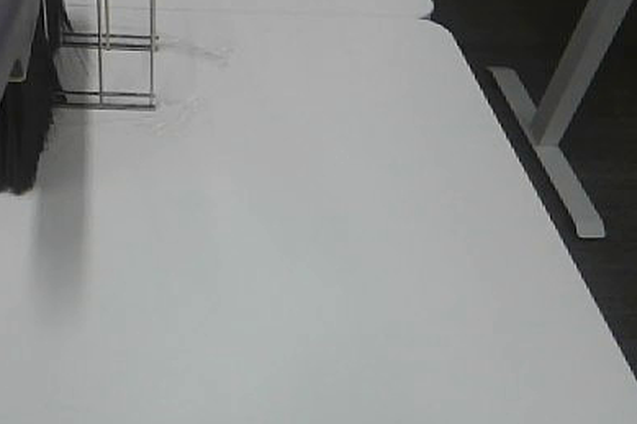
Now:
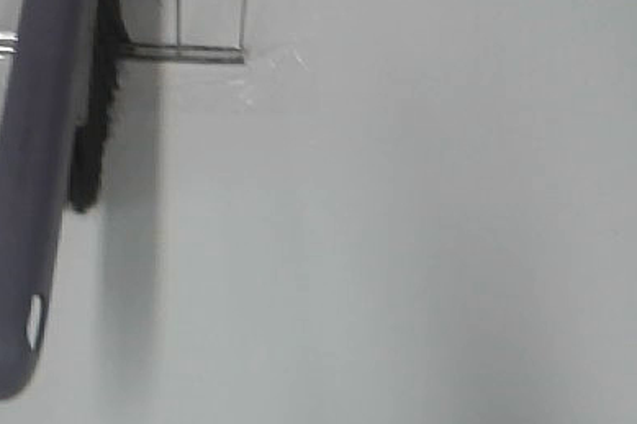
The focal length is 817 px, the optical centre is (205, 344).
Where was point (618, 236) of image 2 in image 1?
[474, 206]
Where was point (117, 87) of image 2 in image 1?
[52, 122]
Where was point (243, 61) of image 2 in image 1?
[154, 107]
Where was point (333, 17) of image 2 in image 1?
[224, 86]
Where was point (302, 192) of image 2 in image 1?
[209, 182]
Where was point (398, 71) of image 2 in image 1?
[279, 114]
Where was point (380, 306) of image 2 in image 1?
[284, 252]
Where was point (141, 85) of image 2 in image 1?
[71, 122]
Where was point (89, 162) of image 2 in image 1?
[27, 152]
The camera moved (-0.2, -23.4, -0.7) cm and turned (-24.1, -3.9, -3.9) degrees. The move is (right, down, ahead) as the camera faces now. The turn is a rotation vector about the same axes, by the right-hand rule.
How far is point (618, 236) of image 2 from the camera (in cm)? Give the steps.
Same point in image 1: (474, 206)
Lens distortion: small
Without the rotation = (474, 206) rotated by (24.1, 3.9, 3.9) degrees = (618, -184)
Shift in y = -184 - 236 = -420 px
Pixels from centre = -184 - 344 = -528 px
Depth = (focal length * move down - pixels from centre * move ahead) / shift = (817 * (-23.4) - (-528) * (-0.7)) / (-420) = (-19117.8 - 369.6) / (-420) = -19487.4 / (-420) = 46.4 cm
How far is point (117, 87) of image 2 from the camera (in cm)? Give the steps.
Same point in image 1: (52, 122)
Lens distortion: small
Without the rotation = (52, 122) rotated by (24.1, 3.9, 3.9) degrees = (112, -331)
Shift in y = -331 - 87 = -418 px
Pixels from centre = -331 - 344 = -675 px
Depth = (focal length * move down - pixels from centre * move ahead) / shift = (817 * (-23.4) - (-675) * (-0.7)) / (-418) = (-19117.8 - 472.5) / (-418) = -19590.3 / (-418) = 46.9 cm
